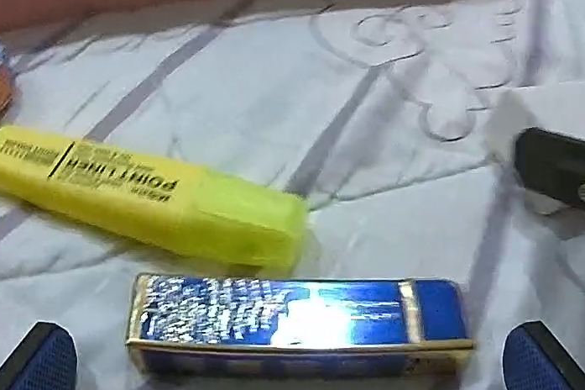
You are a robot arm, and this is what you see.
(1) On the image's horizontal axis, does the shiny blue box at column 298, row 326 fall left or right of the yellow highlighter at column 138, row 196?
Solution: Right.
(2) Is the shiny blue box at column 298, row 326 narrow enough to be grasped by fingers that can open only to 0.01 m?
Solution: No.
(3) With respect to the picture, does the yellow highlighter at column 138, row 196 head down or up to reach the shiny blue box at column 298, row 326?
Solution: Down.
